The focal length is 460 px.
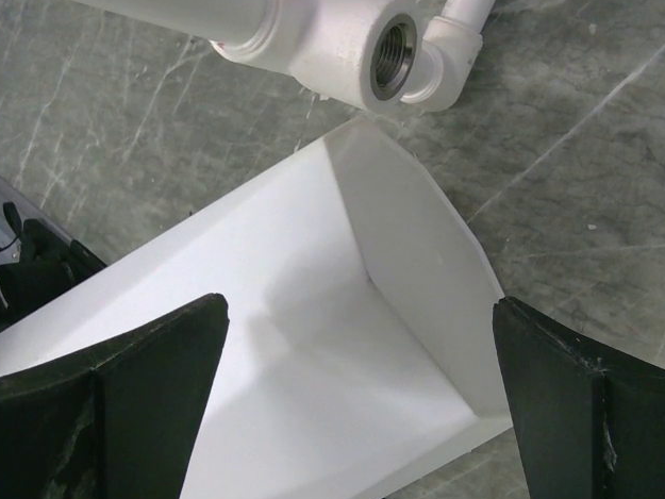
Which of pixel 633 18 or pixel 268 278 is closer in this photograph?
pixel 268 278

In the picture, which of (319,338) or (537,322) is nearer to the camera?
(537,322)

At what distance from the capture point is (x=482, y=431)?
16.6 cm

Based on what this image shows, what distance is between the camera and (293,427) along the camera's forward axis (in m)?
0.171

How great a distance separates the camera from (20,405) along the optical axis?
0.069m

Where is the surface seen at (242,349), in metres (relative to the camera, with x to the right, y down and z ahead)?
(-0.032, 0.036, 0.170)

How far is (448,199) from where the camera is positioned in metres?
0.293

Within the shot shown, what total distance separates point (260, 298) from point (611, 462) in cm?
12.2

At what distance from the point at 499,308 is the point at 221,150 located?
318 mm

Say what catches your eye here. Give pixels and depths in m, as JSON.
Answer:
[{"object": "container", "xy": [322, 347], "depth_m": 0.156}]

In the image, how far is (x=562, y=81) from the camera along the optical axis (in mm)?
247

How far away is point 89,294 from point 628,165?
0.293 m

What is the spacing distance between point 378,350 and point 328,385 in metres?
0.024

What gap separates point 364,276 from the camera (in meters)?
0.148

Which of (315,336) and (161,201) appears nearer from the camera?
(315,336)

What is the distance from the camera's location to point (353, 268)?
0.493ft

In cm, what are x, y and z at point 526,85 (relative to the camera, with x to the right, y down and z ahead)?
(11.3, -9.6, 25.8)

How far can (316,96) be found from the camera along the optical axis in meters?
0.341
